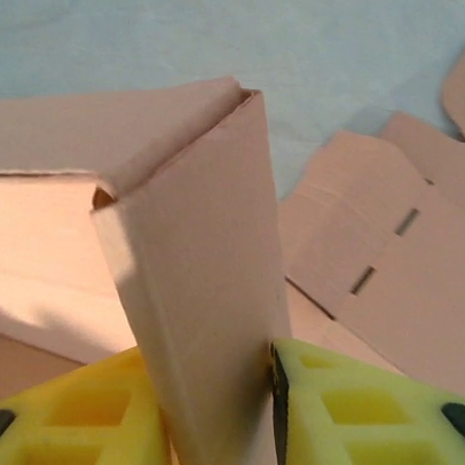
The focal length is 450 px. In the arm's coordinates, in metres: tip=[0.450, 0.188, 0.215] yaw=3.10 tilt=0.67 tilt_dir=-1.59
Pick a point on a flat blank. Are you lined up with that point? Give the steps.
Flat blank: at (452, 283)
Where the gripper would land if it went straight down: (225, 361)
Error right in the picture ≈ 0.133 m
Error up in the picture ≈ 0.016 m
Picture right, in the arm's axes = (cos(yaw), sin(yaw)) = (cos(3.10), sin(3.10)) = (-0.999, 0.042)
Picture up, in the arm's axes = (-sin(yaw), cos(yaw)) = (-0.042, -0.999)
Move = error right × picture right + error up × picture up = 0.133 × (-0.999, 0.042) + 0.016 × (-0.042, -0.999) = (-0.134, -0.010) m
New position = tip + move = (0.450, 0.188) + (-0.134, -0.010) = (0.316, 0.178) m
Length of the move = √((-0.134)² + (-0.010)²) = 0.134 m
Lined up (within 0.02 m)? 0.134 ≥ 0.02, so no
